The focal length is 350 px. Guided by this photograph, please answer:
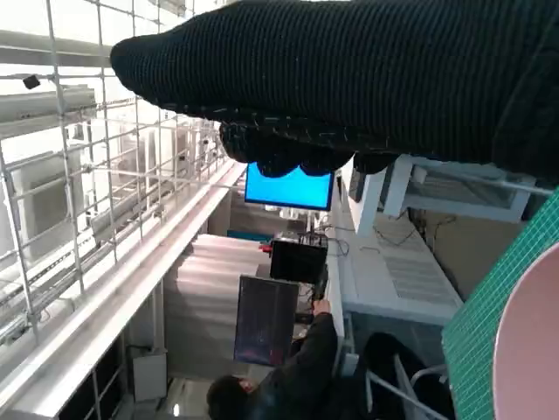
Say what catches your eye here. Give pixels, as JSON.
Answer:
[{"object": "seated person", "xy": [288, 377]}]

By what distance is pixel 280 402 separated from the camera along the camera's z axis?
1.24 metres

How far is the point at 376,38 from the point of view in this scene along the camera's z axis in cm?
8.5
